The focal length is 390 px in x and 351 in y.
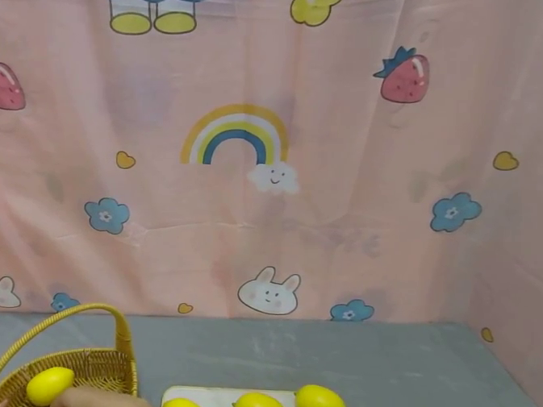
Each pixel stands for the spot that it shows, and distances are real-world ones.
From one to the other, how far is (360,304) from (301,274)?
140 mm

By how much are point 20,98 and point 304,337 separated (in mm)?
684

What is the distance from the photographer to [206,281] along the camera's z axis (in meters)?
0.757

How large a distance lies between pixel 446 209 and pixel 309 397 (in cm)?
42.6

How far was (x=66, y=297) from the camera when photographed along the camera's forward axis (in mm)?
710

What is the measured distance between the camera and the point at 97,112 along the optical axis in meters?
0.580

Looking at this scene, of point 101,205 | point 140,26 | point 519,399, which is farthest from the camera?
point 519,399

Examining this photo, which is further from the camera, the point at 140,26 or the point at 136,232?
the point at 136,232

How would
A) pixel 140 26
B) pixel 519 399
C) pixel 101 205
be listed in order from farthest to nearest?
pixel 519 399, pixel 101 205, pixel 140 26

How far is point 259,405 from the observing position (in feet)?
1.861

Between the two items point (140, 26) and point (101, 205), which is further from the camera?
point (101, 205)

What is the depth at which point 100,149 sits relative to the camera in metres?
0.605

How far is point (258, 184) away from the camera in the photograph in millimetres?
696

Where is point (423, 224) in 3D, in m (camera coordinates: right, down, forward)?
(0.256, 0.046, 0.771)

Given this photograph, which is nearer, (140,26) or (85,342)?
(140,26)

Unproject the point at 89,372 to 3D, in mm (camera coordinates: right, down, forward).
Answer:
(-300, 316, 582)

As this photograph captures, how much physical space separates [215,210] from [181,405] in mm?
363

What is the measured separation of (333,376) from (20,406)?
52.3 cm

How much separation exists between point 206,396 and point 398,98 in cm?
59.3

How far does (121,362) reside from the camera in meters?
0.589

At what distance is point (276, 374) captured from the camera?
2.200ft

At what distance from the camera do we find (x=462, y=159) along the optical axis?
725 millimetres

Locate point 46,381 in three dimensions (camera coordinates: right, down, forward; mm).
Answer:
(-341, 305, 517)
